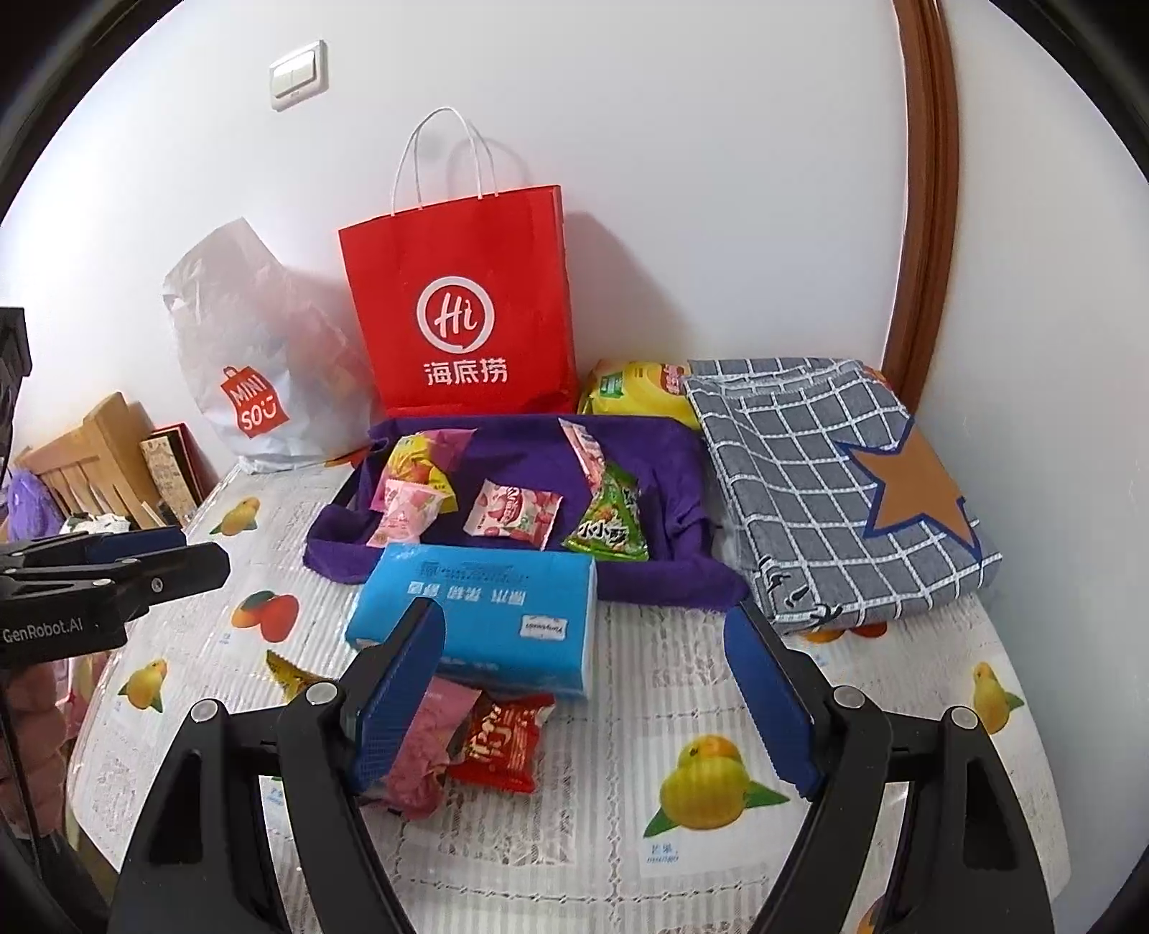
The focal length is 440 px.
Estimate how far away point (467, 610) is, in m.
0.253
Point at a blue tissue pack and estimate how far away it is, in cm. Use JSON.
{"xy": [520, 611], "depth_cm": 25.2}
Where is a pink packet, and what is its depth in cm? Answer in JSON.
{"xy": [516, 514], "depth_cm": 37.5}
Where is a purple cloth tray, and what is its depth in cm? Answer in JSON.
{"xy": [528, 452], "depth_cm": 47.2}
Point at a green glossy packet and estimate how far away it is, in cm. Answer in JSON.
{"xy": [608, 533], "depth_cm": 33.9}
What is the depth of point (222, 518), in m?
0.416
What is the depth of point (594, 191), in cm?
42.2
